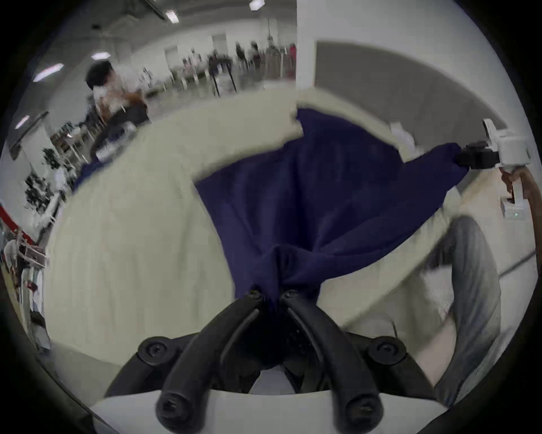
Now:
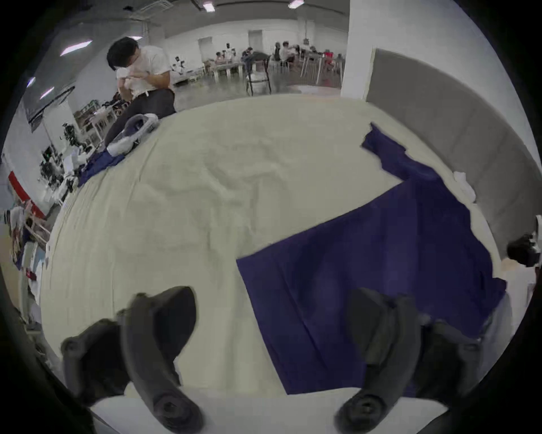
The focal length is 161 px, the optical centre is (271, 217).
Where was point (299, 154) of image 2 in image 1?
[238, 131]
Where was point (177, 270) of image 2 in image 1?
[158, 207]
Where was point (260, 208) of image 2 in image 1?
[209, 164]
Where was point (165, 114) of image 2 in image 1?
[141, 122]
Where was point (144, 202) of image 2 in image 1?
[135, 180]
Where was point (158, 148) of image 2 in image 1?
[141, 147]
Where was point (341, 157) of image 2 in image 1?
[270, 128]
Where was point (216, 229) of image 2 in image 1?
[182, 180]
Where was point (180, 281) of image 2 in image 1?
[159, 212]
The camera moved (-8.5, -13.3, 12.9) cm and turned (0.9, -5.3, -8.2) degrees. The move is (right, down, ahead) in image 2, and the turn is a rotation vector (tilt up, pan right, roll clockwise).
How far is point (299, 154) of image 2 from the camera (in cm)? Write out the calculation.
Same point in image 1: (238, 131)
Lens distortion: too large to triangulate
Depth by eye ≈ 34.3 cm
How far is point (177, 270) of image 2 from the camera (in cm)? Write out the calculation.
Same point in image 1: (158, 207)
Lens distortion: too large to triangulate
Depth by eye ≈ 20.7 cm
